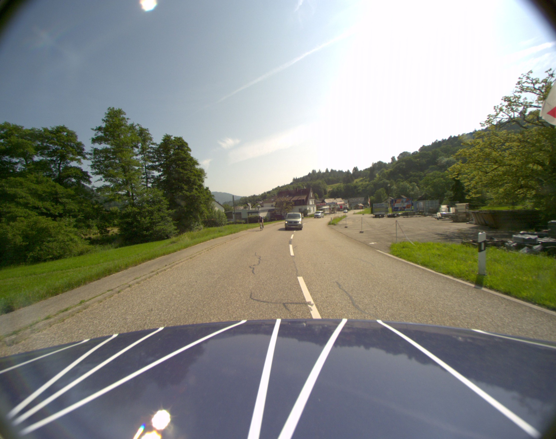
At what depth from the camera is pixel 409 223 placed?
24.1 meters

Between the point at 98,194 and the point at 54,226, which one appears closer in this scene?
the point at 54,226

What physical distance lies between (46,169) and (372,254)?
119ft

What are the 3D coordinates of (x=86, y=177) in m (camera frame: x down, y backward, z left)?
(-6.07, -26.71, 26.39)

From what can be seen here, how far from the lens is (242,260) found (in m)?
7.76

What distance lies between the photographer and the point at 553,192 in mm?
11742

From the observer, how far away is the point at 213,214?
62.3 m

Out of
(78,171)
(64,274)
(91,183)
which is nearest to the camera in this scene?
(64,274)

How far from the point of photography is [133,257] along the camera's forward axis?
56.0ft

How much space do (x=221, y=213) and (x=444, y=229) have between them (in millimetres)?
57477

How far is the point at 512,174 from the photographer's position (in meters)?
13.2

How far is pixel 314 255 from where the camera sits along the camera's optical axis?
8.55 meters

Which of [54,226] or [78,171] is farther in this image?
[78,171]

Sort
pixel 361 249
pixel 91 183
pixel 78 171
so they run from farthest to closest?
pixel 91 183
pixel 78 171
pixel 361 249

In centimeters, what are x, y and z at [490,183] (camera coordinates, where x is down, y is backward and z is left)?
(-326, -1661, -1798)

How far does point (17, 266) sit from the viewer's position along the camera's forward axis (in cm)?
1824

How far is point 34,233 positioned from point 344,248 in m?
28.0

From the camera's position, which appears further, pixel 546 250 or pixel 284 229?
pixel 284 229

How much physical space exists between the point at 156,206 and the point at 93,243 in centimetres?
971

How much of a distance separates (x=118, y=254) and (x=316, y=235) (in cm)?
2010

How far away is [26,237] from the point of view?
19151mm

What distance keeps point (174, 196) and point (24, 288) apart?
29324 millimetres

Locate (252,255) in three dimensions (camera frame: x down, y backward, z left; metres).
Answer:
(1.50, -8.64, 1.17)
